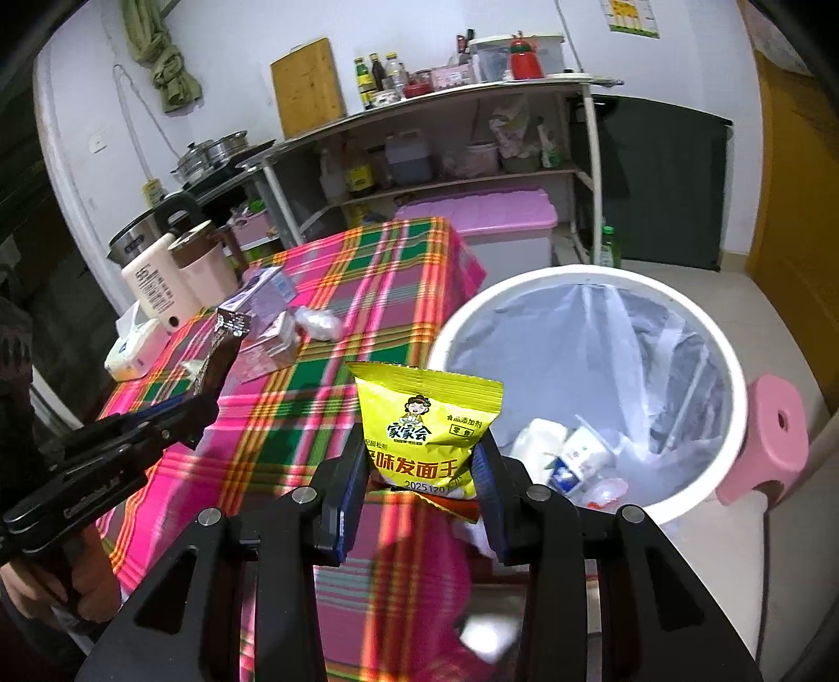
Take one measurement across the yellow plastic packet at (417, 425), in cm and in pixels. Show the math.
True size ≈ 4.2 cm
Edge pixels: (407, 490), (426, 369)
Size in the image = sqrt((426 - 407)^2 + (490 - 369)^2) = 122 px
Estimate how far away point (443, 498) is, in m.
0.107
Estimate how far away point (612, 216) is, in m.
1.000
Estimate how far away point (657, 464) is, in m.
0.227
